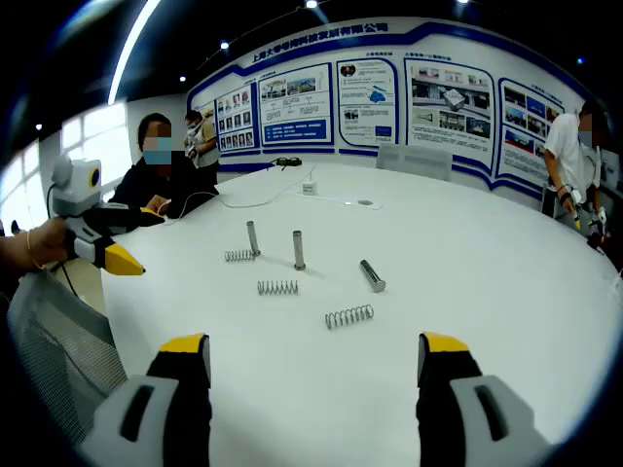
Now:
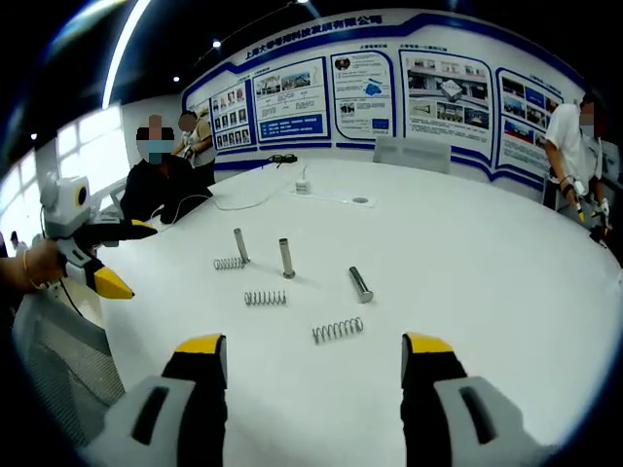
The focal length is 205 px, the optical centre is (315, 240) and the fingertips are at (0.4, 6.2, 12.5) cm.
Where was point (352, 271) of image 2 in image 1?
[363, 264]
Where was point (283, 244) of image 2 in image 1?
[297, 236]
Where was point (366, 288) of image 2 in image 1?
[379, 278]
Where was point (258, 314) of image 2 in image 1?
[269, 303]
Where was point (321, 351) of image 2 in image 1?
[333, 337]
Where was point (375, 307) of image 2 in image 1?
[387, 296]
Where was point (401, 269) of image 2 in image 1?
[408, 263]
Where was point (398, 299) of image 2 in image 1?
[407, 289]
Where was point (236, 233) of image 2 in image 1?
[248, 225]
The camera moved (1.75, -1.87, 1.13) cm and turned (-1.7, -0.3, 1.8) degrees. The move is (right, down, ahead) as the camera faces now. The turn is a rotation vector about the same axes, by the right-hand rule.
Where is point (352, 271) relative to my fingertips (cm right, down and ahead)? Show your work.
Match in image 1: (363, 264)
Lens distortion: small
Corrected for the turn = (363, 264) rotated by (1.7, 0.3, -1.8) degrees = (365, 256)
Shift in y = 256 - 271 = -15 px
Pixels from centre = 256 - 240 = 16 px
Depth = (focal length * move down - pixels from centre * move ahead) / shift = (205 * (-1.87) - 16 * 1.13) / (-15) = (-383.35 - 18.08) / (-15) = -401.43 / (-15) = 26.8 cm
Right of the camera = (x - centre x) * depth / focal length = (352 - 315) * 26.8 / 205 = 4.8 cm
Down from the camera = (y - centre y) * depth / focal length = (271 - 240) * 26.8 / 205 = 4.1 cm
From the fingertips = (right, down, depth) - fingertips = (4.8, 4.1, 26.8) - (0.4, 6.2, 12.5) = (4.4, -2.1, 14.3) cm
Between the fingers? no
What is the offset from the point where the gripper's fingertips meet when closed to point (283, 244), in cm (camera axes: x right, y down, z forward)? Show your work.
Match in image 1: (297, 236)
Lens distortion: small
Corrected for the turn = (297, 236) rotated by (1.7, 0.3, -1.8) degrees = (298, 230)
Shift in x = 298 - 283 = 15 px
Pixels from centre = 298 - 315 = -17 px
Depth = (focal length * move right - pixels from centre * move ahead) / shift = (205 * 1.75 - (-17) * 1.13) / 15 = (358.75 - (-19.21)) / 15 = 377.96 / 15 = 25.2 cm
Right of the camera = (x - centre x) * depth / focal length = (283 - 315) * 25.2 / 205 = -3.9 cm
Down from the camera = (y - centre y) * depth / focal length = (244 - 240) * 25.2 / 205 = 0.5 cm
From the fingertips = (right, down, depth) - fingertips = (-3.9, 0.5, 25.2) - (0.4, 6.2, 12.5) = (-4.3, -5.7, 12.7) cm
Between the fingers? no
